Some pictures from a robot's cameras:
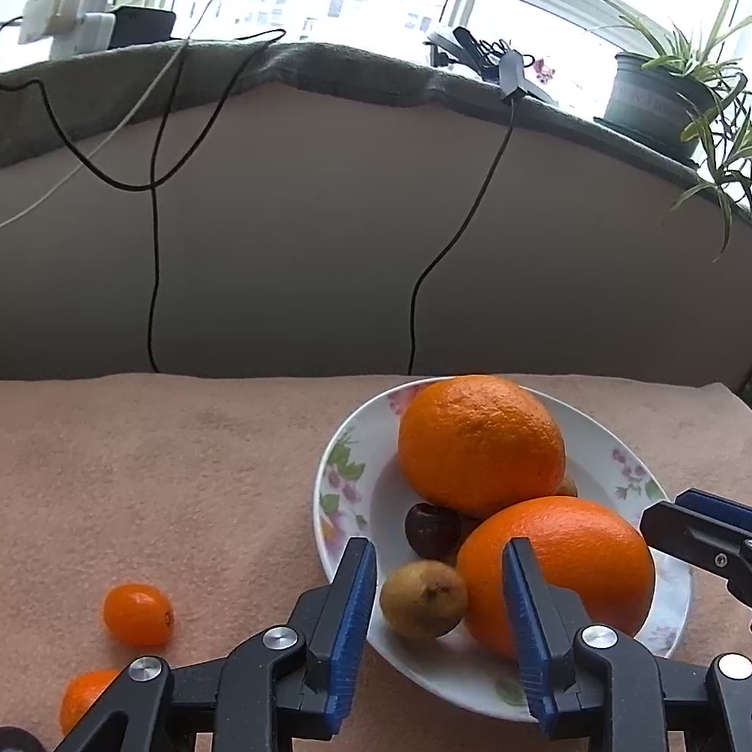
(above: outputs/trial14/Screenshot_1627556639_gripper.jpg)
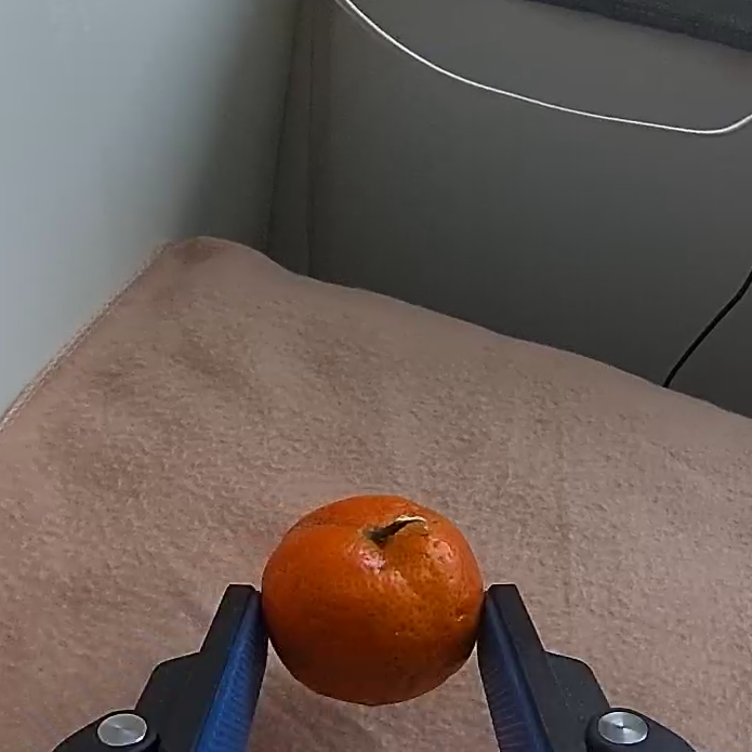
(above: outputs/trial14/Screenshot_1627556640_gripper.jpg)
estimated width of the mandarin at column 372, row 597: 1.5 in
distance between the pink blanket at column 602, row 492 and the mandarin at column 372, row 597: 4.7 in
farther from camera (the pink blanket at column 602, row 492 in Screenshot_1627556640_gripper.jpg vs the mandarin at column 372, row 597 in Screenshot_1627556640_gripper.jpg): The pink blanket
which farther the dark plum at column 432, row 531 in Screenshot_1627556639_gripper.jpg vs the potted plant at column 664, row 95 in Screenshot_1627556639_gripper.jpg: The potted plant
